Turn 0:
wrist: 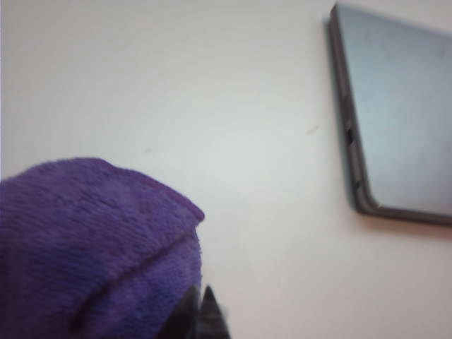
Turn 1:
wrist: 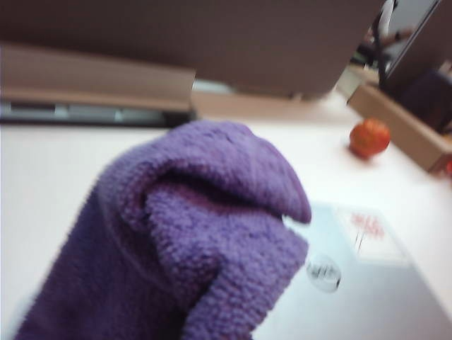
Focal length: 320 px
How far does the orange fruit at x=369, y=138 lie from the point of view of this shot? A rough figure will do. 67 centimetres
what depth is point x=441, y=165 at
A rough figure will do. 76 centimetres
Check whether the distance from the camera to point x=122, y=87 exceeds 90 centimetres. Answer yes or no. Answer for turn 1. No
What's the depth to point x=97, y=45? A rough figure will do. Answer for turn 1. 50 centimetres
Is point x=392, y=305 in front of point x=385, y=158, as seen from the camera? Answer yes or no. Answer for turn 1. Yes
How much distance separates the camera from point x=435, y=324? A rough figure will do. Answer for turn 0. 22 centimetres
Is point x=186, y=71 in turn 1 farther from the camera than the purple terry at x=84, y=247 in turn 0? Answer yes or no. Yes
